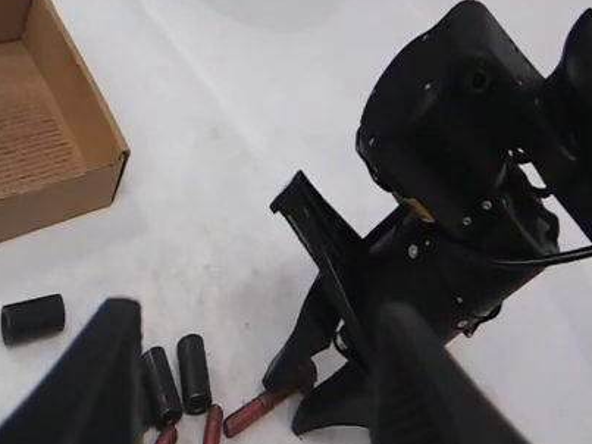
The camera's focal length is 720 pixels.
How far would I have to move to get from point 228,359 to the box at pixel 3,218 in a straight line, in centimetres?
13.7 cm
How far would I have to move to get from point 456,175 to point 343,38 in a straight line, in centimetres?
36.6 cm
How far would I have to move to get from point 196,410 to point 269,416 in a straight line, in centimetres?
4.1 cm
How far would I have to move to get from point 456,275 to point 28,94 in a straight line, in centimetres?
28.0 cm
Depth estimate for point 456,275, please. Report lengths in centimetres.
30.7 cm
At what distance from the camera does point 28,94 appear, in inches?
17.0 in
